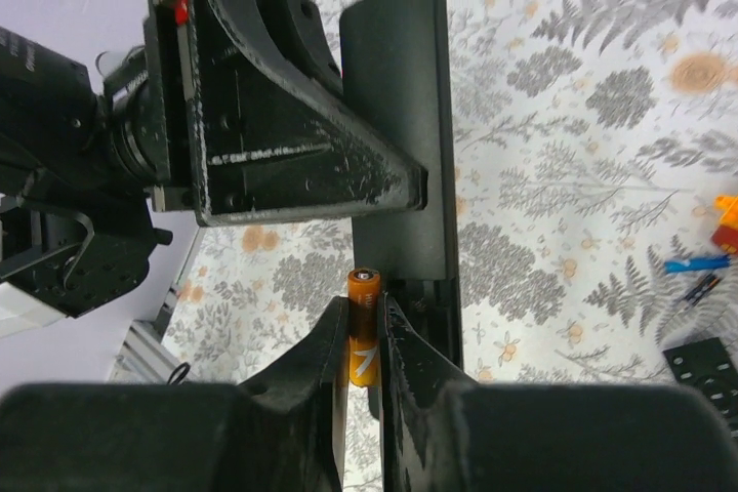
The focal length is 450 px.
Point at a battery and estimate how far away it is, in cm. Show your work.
Location: (363, 279)
Endpoints: (364, 269), (364, 386)
Span in pixels = 386 - 269 = 117 px
Actual span ~ 4.0 cm
Depth = focal length * actual span / span in pixels = 450 * 4.0 / 117 = 15.4 cm
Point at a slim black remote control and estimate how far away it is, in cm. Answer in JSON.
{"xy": [701, 364], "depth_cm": 32.9}
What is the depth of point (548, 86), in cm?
46.5
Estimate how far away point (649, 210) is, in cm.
38.4
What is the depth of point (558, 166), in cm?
43.9
